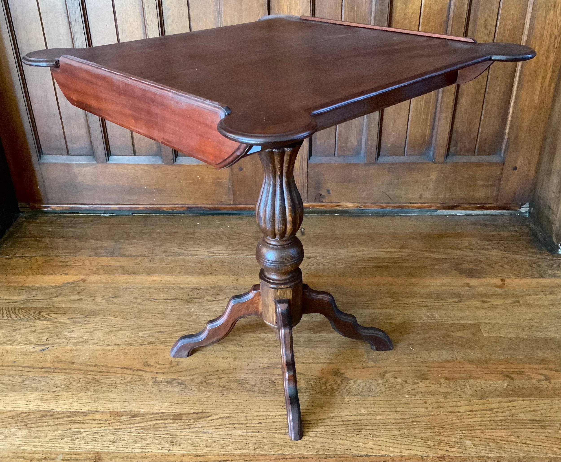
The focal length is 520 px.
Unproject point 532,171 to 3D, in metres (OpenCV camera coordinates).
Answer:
(1.03, -0.24, 2.12)

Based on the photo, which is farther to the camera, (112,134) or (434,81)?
(112,134)

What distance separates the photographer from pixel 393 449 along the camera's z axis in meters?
1.20

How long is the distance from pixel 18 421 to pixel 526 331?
1.42 metres

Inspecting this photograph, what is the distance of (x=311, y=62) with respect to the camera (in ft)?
3.74

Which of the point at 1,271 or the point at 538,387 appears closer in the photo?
the point at 538,387

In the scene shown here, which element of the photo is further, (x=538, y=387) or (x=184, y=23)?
(x=184, y=23)

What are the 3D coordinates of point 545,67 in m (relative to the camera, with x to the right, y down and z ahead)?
(0.99, -0.61, 1.93)

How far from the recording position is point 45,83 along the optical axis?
201 centimetres

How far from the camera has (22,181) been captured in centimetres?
218

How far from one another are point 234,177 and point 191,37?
0.82 m

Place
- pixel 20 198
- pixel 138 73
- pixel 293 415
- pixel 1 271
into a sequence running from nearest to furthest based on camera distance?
pixel 138 73 < pixel 293 415 < pixel 1 271 < pixel 20 198

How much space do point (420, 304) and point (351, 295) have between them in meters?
0.22

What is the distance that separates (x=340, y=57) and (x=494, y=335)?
934mm

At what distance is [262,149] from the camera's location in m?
0.88

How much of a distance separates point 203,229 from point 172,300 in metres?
0.48

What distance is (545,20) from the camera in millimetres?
1855

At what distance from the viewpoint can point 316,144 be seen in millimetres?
2094

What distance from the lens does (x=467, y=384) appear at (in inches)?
53.8

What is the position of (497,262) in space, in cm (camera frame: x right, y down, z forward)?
(78, 12, 187)

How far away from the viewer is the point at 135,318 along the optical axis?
1.62 metres

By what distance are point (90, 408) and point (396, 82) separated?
1.06 m

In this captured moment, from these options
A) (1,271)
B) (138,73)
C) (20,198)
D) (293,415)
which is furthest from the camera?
(20,198)
